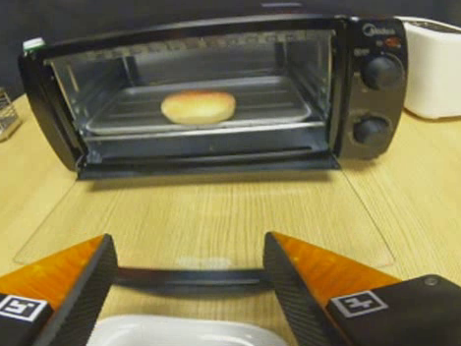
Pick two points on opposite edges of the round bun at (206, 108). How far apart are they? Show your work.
Real size ≈ 7.2 cm
Edge pixels: (160, 108), (235, 108)
Apparent size = 235 − 160 = 75 px
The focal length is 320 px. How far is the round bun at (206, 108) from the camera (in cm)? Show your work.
Depth = focal length × real size ÷ apparent size = 320 × 7.2 ÷ 75 = 30.7 cm
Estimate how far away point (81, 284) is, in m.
0.10
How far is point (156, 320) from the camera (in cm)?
18.7
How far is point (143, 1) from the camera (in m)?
0.73
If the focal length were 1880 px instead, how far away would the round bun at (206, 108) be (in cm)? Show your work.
Depth = focal length × real size ÷ apparent size = 1880 × 7.2 ÷ 75 = 180.5 cm
